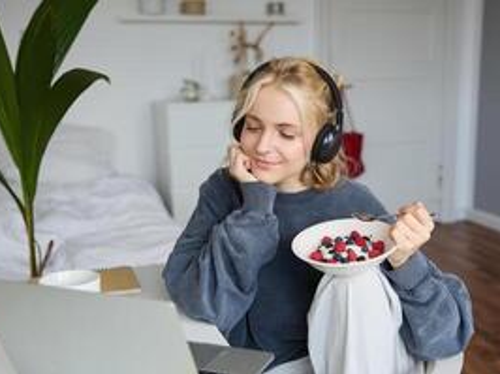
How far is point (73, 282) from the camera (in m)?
1.12
